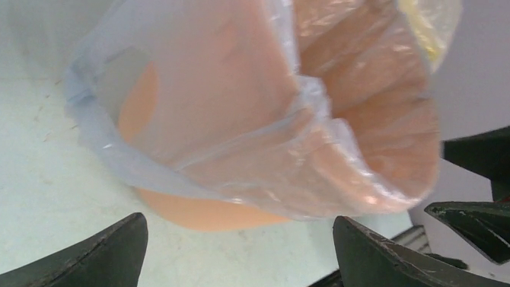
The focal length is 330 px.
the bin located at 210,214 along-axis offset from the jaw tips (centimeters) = 13
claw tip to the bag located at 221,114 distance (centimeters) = 7
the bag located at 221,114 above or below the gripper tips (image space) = above
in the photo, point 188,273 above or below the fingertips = below
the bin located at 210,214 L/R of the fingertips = left
